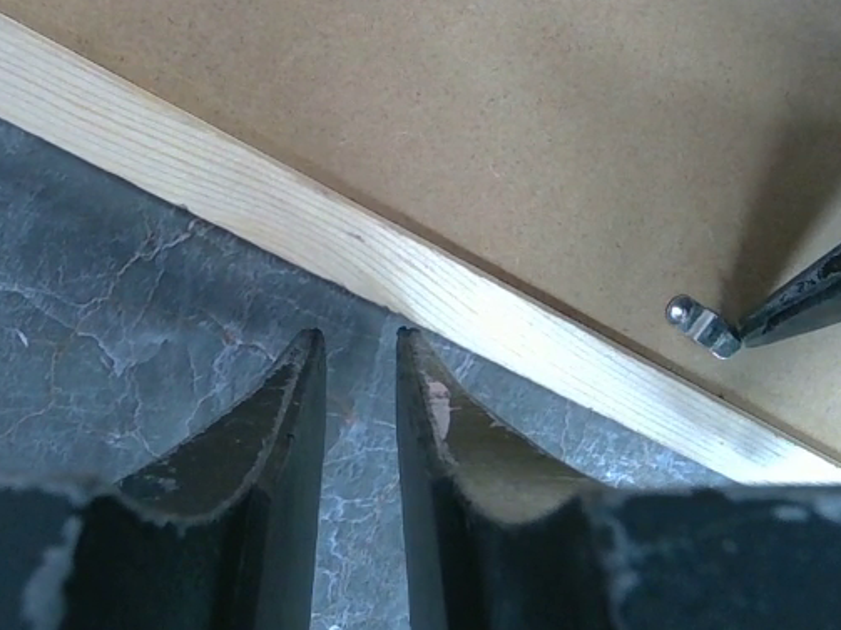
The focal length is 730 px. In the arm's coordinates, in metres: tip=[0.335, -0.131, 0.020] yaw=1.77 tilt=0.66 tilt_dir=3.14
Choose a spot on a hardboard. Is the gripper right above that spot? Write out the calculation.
Hardboard: pixel (624, 60)
Spot straight below the gripper: (349, 324)
Error right in the picture: about 0.056 m
Error up in the picture: about 0.057 m
Picture right, in the arm's axes = (cos(yaw), sin(yaw)) = (cos(1.77), sin(1.77)) = (-0.198, 0.980)
Picture up, in the arm's axes = (-sin(yaw), cos(yaw)) = (-0.980, -0.198)
Move = error right * picture right + error up * picture up = 0.056 * (-0.198, 0.980) + 0.057 * (-0.980, -0.198) = (-0.067, 0.044) m
New position = tip + move = (0.335, -0.131) + (-0.067, 0.044) = (0.268, -0.087) m
Distance to move = sqrt((-0.067)^2 + 0.044^2) = 0.080 m
Lined up (within 0.02 m)? 0.080 >= 0.02, so no
